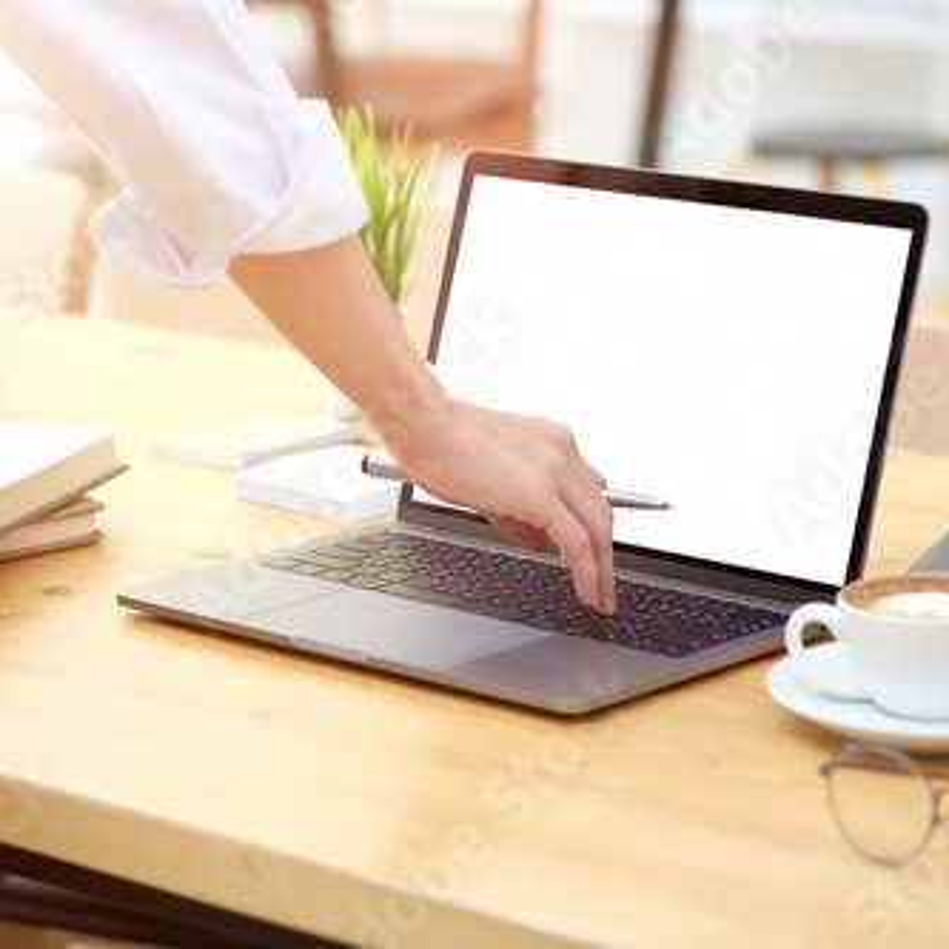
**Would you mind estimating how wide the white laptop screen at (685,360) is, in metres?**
0.23

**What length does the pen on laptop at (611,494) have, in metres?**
0.16

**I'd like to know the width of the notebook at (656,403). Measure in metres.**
0.28

